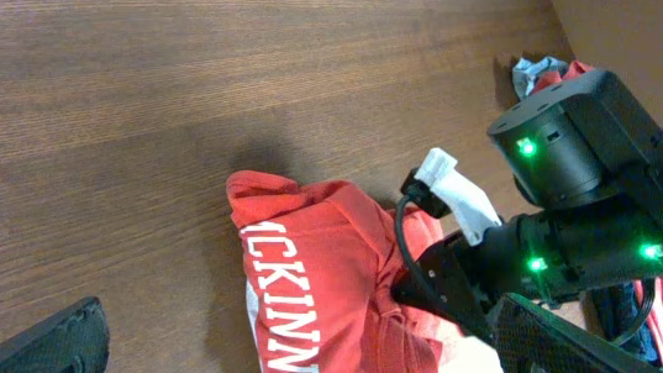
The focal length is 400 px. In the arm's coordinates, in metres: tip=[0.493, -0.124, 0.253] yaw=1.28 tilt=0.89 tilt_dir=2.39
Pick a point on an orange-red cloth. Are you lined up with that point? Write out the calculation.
Orange-red cloth: pixel (347, 343)
Where the gripper would land, going straight down: (142, 309)
Error right in the picture ~ 0.172 m
Error up in the picture ~ -0.029 m
Picture right, in the arm's axes = (cos(yaw), sin(yaw)) = (cos(1.28), sin(1.28)) = (0.287, 0.958)
Picture up, in the arm's axes = (-sin(yaw), cos(yaw)) = (-0.958, 0.287)
Move = error right * picture right + error up * picture up = 0.172 * (0.287, 0.958) + (-0.029) * (-0.958, 0.287) = (0.077, 0.156) m
New position = tip + move = (0.493, -0.124) + (0.077, 0.156) = (0.570, 0.032) m
Distance to move = sqrt(0.077**2 + 0.156**2) = 0.174 m
Lined up (within 0.02 m)? 0.174 >= 0.02, so no
